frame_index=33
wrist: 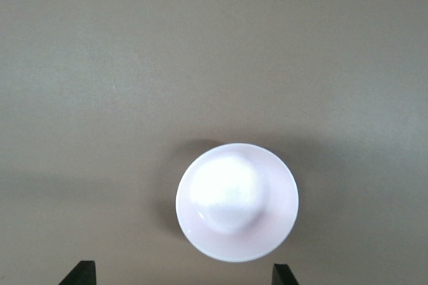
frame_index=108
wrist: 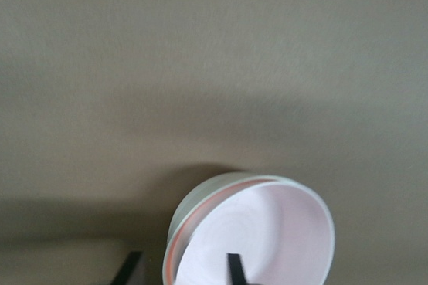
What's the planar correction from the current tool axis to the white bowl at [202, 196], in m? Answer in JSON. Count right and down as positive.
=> {"right_m": 0.010, "down_m": -0.044}
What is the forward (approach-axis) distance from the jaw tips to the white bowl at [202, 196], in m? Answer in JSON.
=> {"result_m": 0.018}
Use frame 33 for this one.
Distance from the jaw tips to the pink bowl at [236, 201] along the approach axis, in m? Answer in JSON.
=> {"result_m": 0.170}
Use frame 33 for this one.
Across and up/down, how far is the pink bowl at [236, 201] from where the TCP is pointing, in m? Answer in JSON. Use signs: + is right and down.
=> {"right_m": 0.047, "down_m": -0.010}
